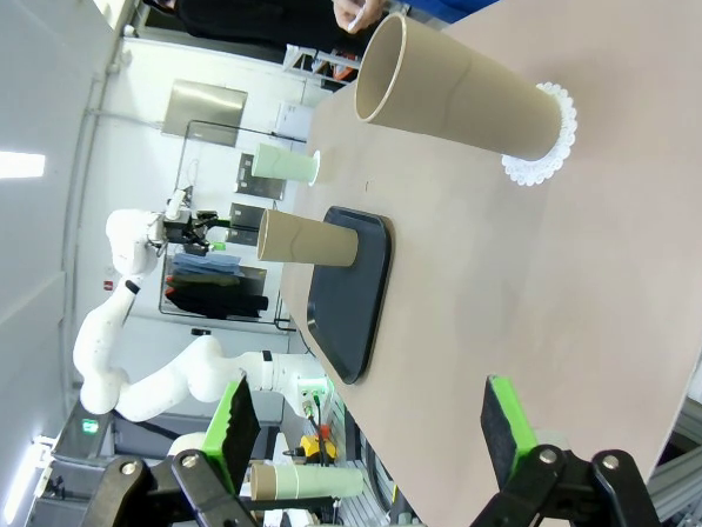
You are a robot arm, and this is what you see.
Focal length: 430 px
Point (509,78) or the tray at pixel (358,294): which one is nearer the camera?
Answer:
Point (509,78) sits closer.
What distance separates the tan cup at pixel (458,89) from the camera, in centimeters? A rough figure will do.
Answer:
The tan cup at pixel (458,89) sits about 27 cm away.
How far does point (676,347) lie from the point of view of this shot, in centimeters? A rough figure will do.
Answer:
It's roughly 20 cm from the lens.
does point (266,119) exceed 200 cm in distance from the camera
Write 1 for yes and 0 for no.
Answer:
1
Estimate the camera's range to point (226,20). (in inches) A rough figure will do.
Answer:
It's roughly 81 in from the lens.
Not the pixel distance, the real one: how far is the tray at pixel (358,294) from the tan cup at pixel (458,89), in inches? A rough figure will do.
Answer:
approx 17 in
